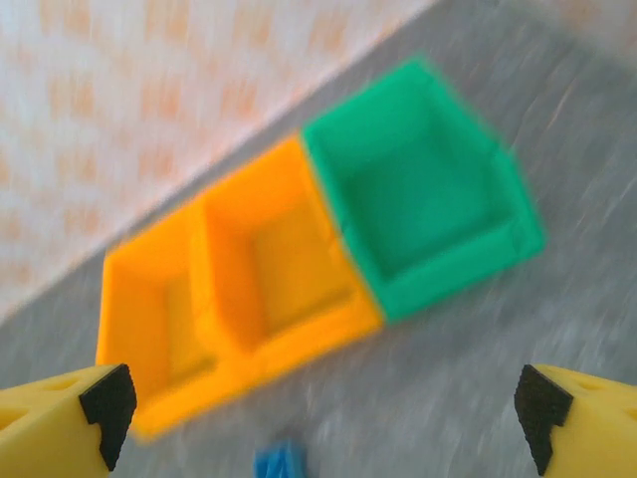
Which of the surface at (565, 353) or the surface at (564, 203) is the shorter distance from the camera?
The surface at (565, 353).

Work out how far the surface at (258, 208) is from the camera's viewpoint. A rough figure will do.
0.40 m.

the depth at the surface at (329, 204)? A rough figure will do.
0.29 m.

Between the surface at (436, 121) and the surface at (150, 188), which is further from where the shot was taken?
The surface at (150, 188).

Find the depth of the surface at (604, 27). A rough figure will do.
0.37 m.

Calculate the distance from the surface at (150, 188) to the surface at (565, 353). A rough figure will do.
0.52 m.

